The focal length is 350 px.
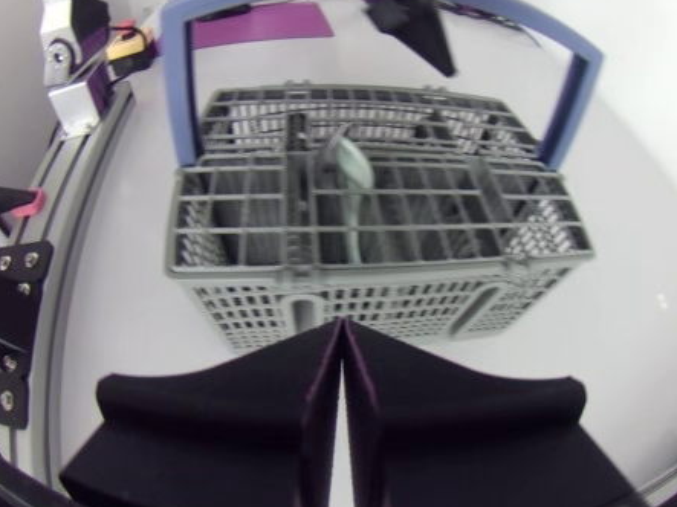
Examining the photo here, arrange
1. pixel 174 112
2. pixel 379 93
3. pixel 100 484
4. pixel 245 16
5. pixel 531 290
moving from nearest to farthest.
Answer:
pixel 100 484
pixel 174 112
pixel 531 290
pixel 379 93
pixel 245 16

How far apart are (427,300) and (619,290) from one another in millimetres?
281

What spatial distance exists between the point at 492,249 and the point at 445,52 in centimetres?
18.9

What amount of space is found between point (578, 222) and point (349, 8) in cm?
74.1

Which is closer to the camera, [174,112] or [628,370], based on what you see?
[174,112]

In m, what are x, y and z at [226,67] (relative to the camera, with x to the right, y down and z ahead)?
(-0.172, -0.280, 0.456)

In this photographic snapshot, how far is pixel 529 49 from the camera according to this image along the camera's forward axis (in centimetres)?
64.2

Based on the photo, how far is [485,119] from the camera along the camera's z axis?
0.22 meters

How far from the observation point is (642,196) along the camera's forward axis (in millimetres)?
375

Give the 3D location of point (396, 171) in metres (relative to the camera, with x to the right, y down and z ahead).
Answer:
(0.029, -0.040, 0.167)

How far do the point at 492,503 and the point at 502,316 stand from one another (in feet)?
0.68

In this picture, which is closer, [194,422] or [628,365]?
[194,422]

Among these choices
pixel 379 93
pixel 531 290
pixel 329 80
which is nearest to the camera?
pixel 531 290

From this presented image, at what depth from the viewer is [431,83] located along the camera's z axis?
0.47 m

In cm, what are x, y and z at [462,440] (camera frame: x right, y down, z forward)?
(1.7, 2.6, 4.1)

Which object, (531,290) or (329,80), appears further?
(329,80)

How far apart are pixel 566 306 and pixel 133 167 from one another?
46.5cm

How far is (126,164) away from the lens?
333 millimetres

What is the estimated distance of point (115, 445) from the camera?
3.6 centimetres

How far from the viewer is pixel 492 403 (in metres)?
0.04

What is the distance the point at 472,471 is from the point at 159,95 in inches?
20.81

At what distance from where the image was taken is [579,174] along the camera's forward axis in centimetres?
37.8

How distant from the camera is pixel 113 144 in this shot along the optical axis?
0.34 meters
